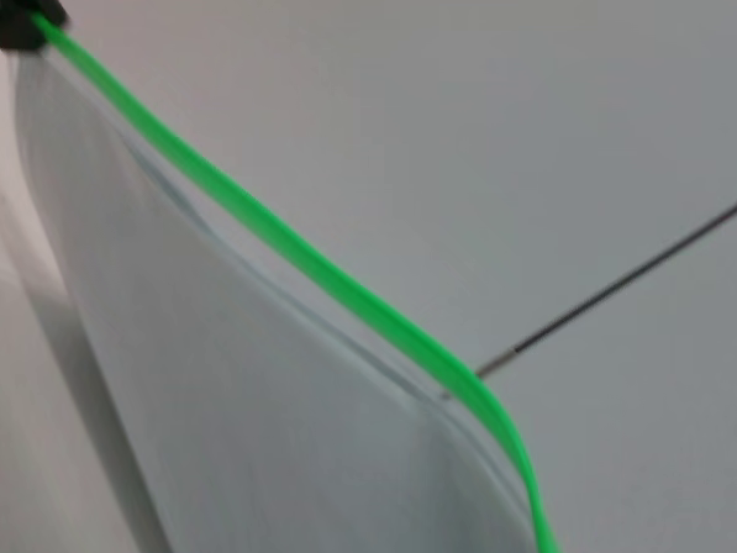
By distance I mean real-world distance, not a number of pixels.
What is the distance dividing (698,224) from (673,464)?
0.397ft

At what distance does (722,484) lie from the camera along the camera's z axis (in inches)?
13.97

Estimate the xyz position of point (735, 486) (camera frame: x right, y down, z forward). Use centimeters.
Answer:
(17.1, 9.8, 35.3)

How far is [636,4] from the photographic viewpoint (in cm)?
42.3

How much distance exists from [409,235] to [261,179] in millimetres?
111

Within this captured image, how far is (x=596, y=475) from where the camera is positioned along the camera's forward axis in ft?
1.24

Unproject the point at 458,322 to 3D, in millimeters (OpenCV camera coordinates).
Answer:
(50, 26, 417)

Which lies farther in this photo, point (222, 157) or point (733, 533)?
point (222, 157)

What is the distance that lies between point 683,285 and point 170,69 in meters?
0.37

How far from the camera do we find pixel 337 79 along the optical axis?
485 millimetres

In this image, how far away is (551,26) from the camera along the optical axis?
439 millimetres

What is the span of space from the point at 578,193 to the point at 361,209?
0.419 feet

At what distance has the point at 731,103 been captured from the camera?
39.0 cm

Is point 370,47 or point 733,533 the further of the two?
point 370,47

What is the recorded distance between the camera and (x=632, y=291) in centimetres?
38.7

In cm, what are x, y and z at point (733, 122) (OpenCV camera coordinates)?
(18.7, -7.9, 38.7)

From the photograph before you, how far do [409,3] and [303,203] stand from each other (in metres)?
0.14

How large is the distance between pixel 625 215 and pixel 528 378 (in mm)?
100

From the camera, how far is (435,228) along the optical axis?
43.5 cm

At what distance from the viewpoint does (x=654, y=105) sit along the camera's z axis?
0.40 m
